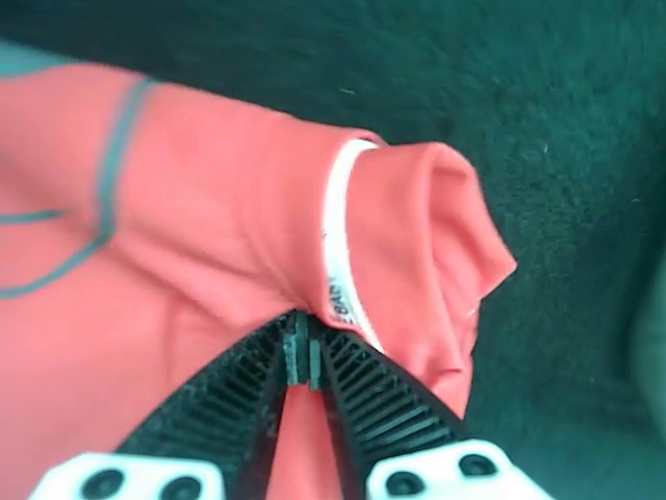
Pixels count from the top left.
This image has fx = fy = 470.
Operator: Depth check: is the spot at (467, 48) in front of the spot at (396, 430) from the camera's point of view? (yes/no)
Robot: No.
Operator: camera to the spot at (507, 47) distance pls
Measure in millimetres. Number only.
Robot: 130
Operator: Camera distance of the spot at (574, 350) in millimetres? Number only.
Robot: 146
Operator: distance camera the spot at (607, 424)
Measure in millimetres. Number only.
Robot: 151
